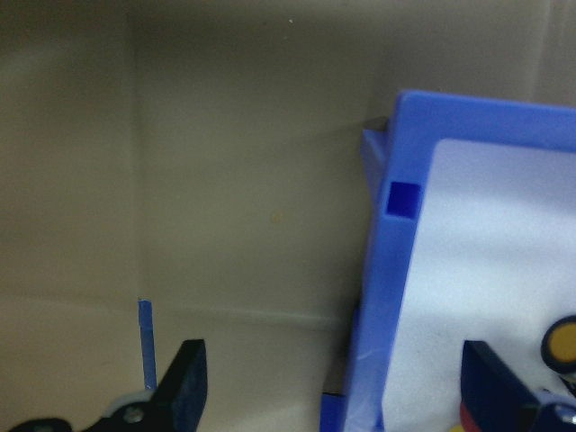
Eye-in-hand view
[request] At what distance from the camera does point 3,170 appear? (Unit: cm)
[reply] roughly 28.3 cm
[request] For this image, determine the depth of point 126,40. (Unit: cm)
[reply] roughly 25.0 cm
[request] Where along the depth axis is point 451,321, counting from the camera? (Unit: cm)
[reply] roughly 24.3 cm
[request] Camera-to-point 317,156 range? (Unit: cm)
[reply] roughly 25.6 cm
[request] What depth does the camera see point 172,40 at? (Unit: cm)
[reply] roughly 24.7 cm
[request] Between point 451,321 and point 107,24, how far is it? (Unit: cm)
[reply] roughly 26.9 cm
